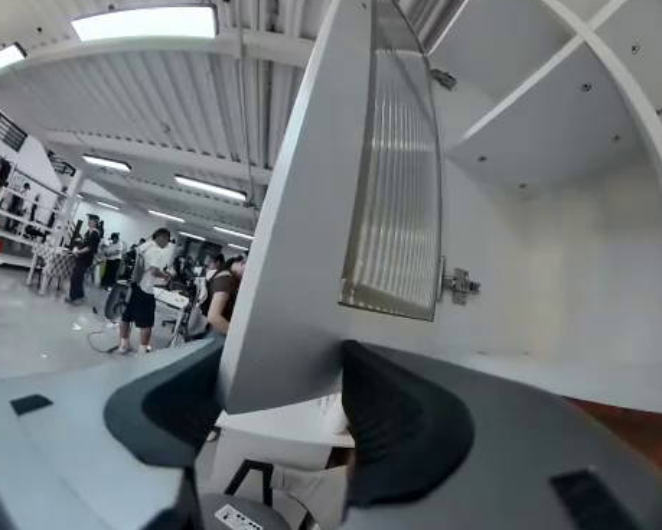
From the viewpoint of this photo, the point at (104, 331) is 6.7 feet away.
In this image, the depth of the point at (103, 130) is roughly 6.3 feet.
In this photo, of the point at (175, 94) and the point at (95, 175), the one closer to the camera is the point at (175, 94).
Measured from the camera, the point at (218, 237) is 12.9 feet away.
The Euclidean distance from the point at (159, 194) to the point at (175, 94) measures 8.3 feet.
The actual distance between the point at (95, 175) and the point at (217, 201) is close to 9.6 feet.
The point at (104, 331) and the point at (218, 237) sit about 8.6 feet from each other.
